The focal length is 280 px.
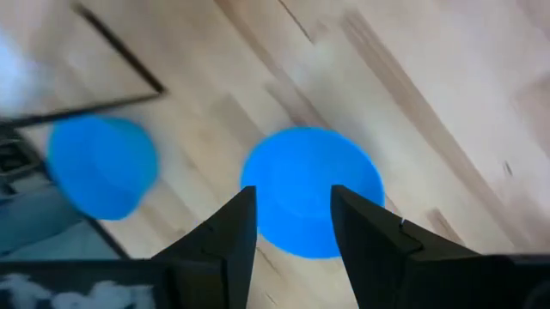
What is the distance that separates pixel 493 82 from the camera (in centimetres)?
21.2

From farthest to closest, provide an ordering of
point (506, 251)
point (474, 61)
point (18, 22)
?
1. point (18, 22)
2. point (506, 251)
3. point (474, 61)

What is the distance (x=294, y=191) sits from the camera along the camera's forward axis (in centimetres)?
28.2

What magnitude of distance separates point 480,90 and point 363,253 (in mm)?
208

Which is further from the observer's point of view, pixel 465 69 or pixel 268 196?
pixel 268 196

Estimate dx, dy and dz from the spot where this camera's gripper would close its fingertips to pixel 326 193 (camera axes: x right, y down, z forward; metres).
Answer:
(0.041, 0.020, 0.166)

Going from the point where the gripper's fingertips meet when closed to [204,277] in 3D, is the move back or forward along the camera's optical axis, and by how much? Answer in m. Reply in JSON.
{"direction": "back", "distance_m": 0.064}

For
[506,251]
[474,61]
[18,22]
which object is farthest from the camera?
[18,22]

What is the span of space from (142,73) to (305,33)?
6.98 inches

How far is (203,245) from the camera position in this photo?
6.2 centimetres

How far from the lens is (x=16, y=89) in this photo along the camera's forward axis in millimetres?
356

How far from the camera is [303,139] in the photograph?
25.9 cm

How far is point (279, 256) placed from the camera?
31.9cm

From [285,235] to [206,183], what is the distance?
108mm

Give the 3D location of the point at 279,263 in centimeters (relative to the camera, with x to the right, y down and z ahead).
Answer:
(0.7, 12.6, 32.2)

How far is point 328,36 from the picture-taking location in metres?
0.23

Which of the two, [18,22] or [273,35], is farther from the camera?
[18,22]

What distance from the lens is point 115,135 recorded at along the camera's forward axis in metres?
0.32

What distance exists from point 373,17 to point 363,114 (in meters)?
0.08

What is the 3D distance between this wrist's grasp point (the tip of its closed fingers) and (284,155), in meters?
0.16

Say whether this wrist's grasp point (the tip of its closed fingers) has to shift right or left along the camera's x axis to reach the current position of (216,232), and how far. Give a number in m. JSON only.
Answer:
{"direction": "left", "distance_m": 0.025}

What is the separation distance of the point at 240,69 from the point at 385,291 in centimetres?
23.4

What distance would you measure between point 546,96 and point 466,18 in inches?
3.29

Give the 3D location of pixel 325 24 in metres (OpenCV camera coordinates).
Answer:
(0.043, -0.108, 0.232)

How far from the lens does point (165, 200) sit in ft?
1.12

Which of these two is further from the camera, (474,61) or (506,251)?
(506,251)

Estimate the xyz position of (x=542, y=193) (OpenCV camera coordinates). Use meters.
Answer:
(0.221, 0.032, 0.228)
